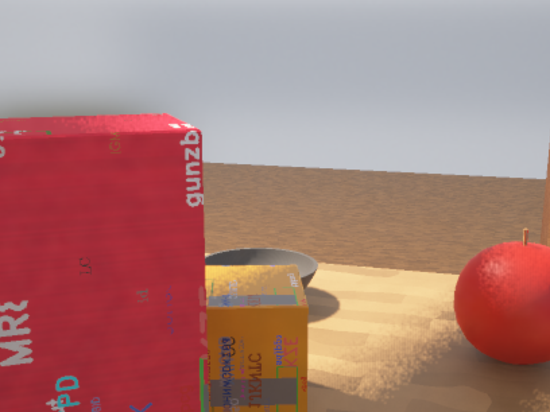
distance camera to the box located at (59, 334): 24 centimeters
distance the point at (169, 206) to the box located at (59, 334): 6 centimeters
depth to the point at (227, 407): 36 centimeters
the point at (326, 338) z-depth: 49 centimeters
